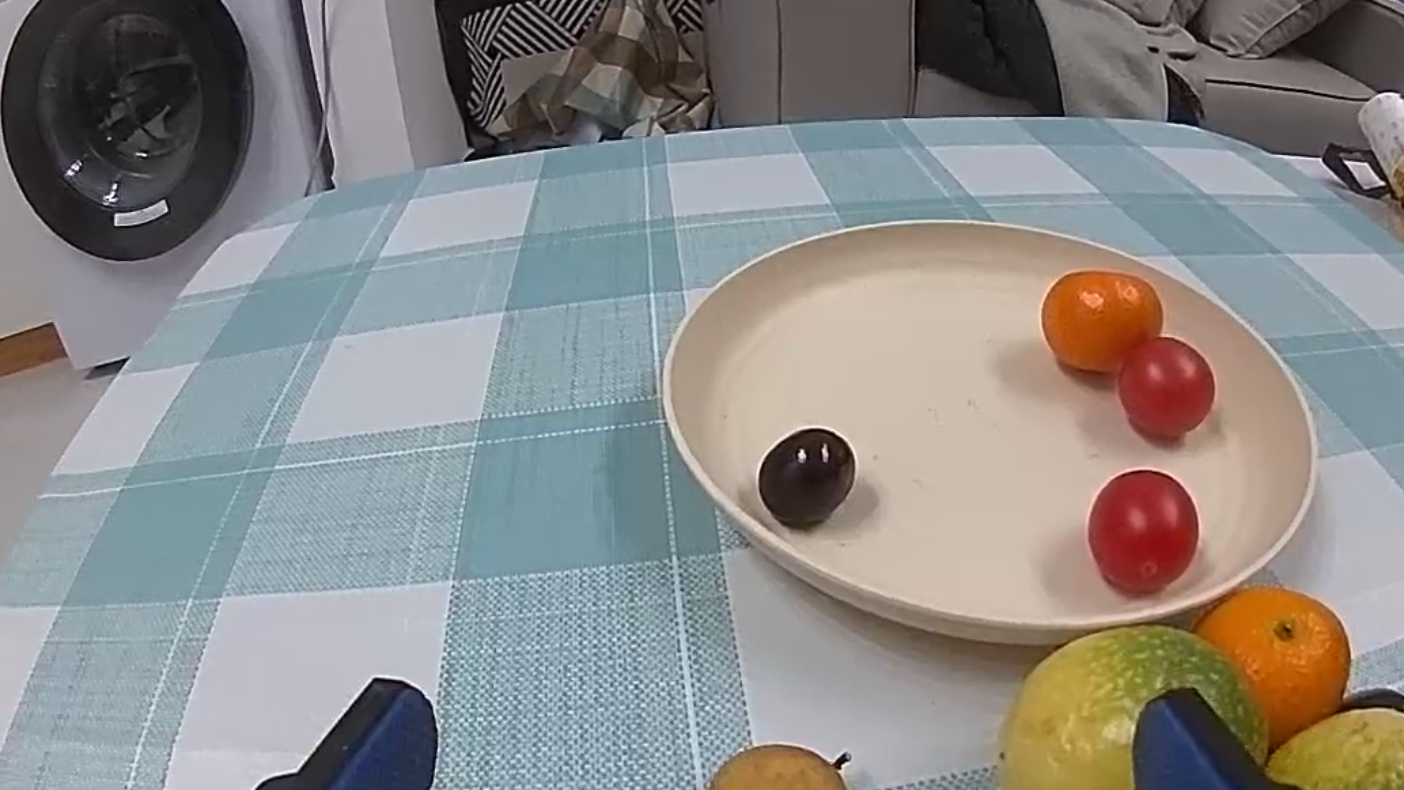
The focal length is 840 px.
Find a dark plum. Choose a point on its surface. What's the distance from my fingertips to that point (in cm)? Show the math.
Where the fingertips would meet: pixel (783, 665), depth ≈ 13.1 cm
Dark plum: pixel (808, 477), depth ≈ 24.8 cm
Forward = object depth − fingertip depth = 24.8 − 13.1 = 11.7 cm
Right of the fingertips ≈ 0.7 cm
Down from the fingertips ≈ -2.6 cm
Total distance = √(forward² + right² + down²) = √(11.7² + 0.7² + (-2.6)²) = 12.0 cm
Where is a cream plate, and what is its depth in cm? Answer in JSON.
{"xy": [941, 355], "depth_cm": 32.6}
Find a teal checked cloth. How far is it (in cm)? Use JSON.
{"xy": [477, 437], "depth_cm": 30.3}
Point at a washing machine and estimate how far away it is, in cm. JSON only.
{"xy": [124, 97], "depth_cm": 99.6}
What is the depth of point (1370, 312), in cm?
37.4
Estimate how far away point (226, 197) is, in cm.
115.3
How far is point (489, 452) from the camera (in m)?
0.30
